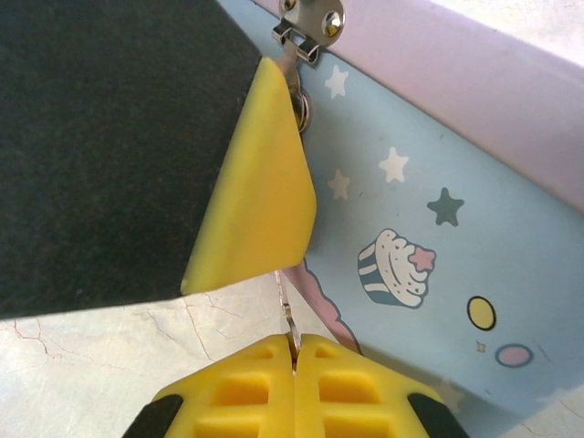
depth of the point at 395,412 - 5.8 centimeters
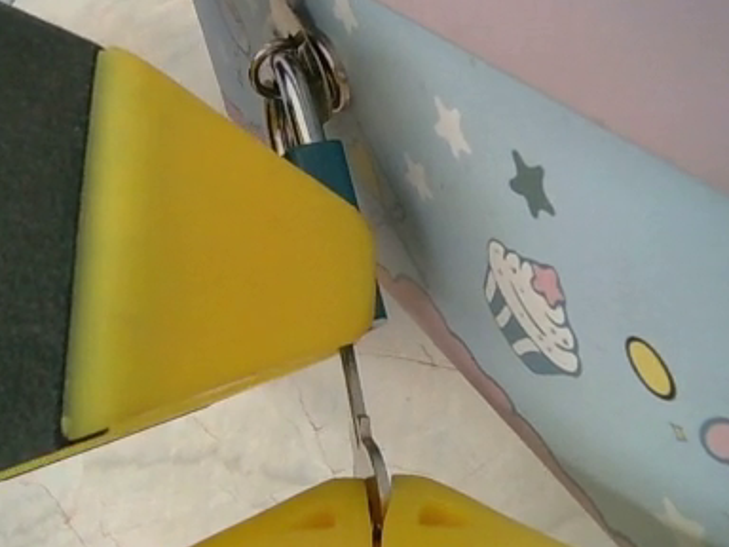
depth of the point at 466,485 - 17.8 centimeters
